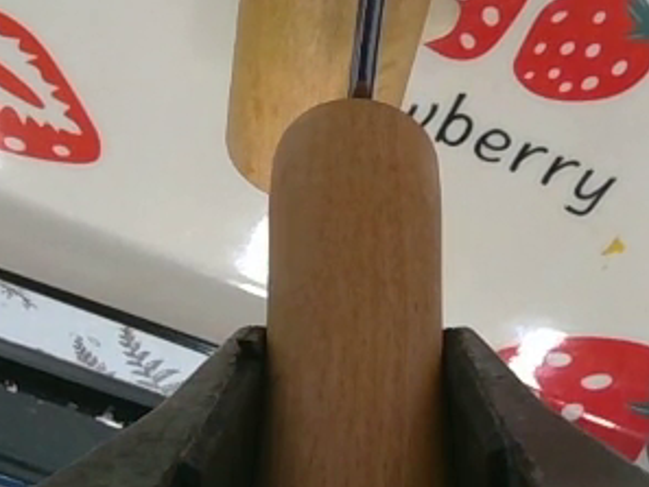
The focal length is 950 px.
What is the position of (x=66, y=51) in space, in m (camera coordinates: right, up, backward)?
(-0.071, 0.053, -0.263)

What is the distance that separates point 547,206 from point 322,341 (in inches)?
6.32

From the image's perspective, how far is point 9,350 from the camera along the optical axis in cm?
35.0

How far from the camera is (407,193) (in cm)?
14.5

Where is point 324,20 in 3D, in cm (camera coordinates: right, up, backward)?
(0.0, 4.3, -18.1)

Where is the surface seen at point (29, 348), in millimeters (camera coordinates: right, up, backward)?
(-107, -38, -347)

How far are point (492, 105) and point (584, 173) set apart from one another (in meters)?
0.034

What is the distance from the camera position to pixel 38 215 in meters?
0.301

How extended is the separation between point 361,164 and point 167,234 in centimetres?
16.3

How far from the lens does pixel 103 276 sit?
0.314m

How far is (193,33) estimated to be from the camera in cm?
25.4

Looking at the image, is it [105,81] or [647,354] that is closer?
[105,81]

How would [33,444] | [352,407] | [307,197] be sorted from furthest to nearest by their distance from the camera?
[33,444]
[307,197]
[352,407]

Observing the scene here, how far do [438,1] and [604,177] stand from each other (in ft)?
0.231

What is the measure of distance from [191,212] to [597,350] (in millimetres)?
137

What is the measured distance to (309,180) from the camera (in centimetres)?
14.6

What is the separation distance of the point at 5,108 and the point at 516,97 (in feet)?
0.480

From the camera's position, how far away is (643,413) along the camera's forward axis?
0.319 meters

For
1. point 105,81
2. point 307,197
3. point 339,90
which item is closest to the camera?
point 307,197

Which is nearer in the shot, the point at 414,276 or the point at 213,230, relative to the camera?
the point at 414,276

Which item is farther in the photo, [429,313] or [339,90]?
[339,90]

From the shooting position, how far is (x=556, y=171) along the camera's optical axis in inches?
10.39

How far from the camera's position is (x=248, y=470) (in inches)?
4.97
